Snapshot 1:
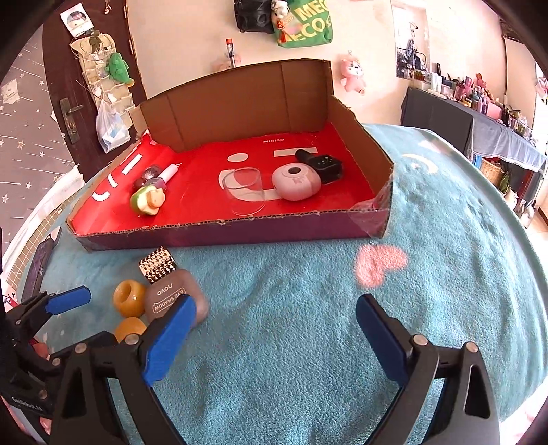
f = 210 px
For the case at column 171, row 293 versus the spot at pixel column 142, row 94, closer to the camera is the case at column 171, row 293.
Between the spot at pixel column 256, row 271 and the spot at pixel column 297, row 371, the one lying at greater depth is the spot at pixel column 256, row 271.
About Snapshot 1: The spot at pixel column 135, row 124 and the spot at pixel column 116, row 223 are 8.3 in apart.
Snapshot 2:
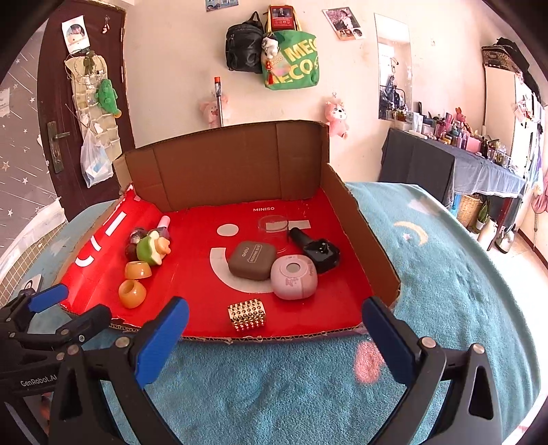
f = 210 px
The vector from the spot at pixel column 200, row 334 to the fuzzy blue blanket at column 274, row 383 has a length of 3.2 in.
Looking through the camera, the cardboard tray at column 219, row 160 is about 12.4 in away.
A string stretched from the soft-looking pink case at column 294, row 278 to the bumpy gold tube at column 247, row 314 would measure 2.2 in.
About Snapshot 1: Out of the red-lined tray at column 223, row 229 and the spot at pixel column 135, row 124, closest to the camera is the red-lined tray at column 223, row 229.
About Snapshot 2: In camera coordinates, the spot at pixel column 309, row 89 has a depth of 41.9 in.
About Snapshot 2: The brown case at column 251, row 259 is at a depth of 8.8 in.
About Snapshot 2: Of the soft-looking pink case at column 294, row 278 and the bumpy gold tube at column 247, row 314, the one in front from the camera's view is the bumpy gold tube.
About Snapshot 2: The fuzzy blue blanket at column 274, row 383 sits 5.4 in from the camera.
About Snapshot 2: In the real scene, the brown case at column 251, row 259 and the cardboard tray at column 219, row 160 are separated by 7.3 in, point to point.
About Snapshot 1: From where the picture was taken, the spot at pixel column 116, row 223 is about 9.1 in away.
